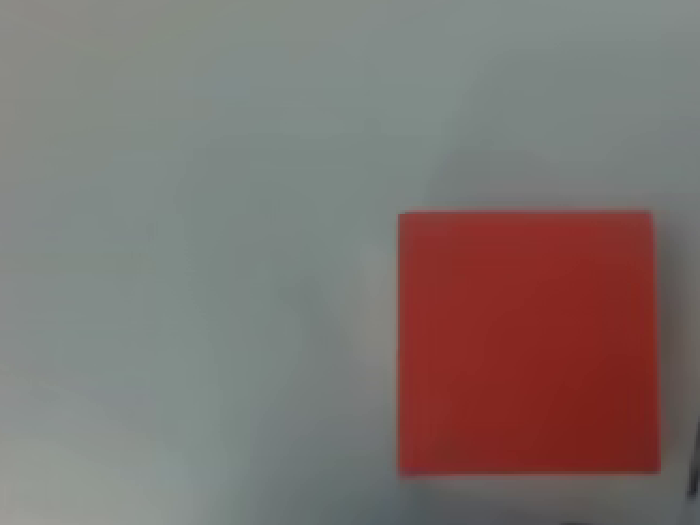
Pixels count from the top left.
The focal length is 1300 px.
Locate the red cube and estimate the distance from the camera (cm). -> (x=527, y=346), 19.4 cm
